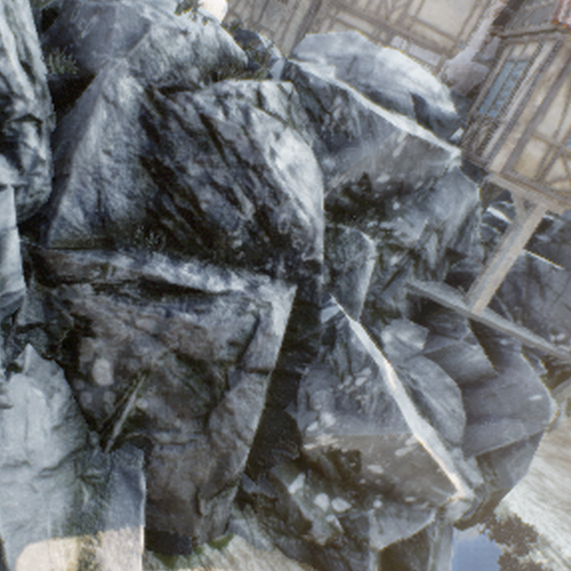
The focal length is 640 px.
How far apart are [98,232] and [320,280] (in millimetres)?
4093

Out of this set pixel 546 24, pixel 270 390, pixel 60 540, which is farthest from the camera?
pixel 546 24

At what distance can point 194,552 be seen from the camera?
10.7 meters

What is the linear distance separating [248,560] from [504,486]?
7.12 metres

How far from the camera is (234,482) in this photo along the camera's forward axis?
35.6 feet

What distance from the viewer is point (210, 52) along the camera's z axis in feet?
34.4

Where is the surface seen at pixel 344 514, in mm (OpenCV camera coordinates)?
(1137, 4637, 13120)

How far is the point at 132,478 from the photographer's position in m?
9.61

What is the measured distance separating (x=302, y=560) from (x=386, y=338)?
523 cm

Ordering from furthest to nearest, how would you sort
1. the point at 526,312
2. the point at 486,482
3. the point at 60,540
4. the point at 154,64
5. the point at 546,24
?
1. the point at 526,312
2. the point at 486,482
3. the point at 546,24
4. the point at 154,64
5. the point at 60,540

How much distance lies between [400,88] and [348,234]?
480 centimetres

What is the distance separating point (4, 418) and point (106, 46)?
17.7ft

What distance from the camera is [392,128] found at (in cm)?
1265

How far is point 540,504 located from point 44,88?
2253 centimetres

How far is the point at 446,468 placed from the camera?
1378 cm

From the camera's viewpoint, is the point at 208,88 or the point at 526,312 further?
the point at 526,312

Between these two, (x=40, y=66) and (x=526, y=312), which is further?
(x=526, y=312)

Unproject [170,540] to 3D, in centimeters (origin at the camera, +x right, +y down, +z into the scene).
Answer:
(-194, 421, 1046)

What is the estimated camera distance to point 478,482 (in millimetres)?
15432

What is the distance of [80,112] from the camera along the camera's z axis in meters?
8.88

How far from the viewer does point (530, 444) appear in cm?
1581

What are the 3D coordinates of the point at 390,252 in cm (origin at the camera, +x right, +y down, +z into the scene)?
(227, -74, 1450)

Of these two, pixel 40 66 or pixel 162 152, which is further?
pixel 162 152
